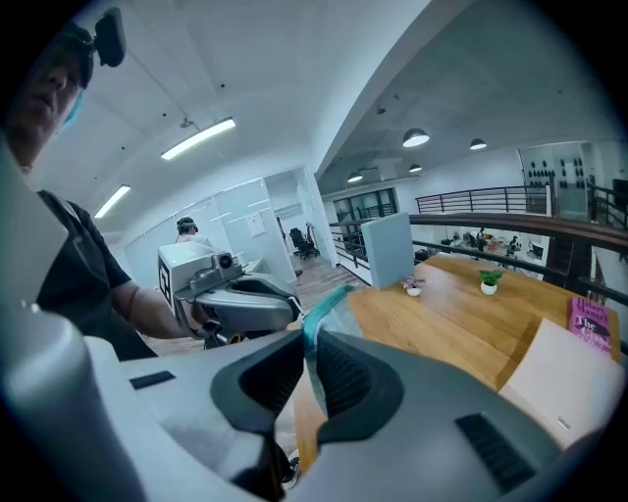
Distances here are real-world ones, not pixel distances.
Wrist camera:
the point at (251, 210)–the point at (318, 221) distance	4.6 ft
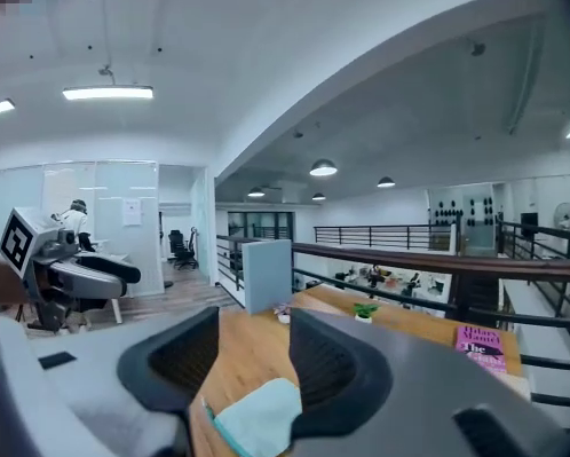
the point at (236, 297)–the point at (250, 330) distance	6.6 ft
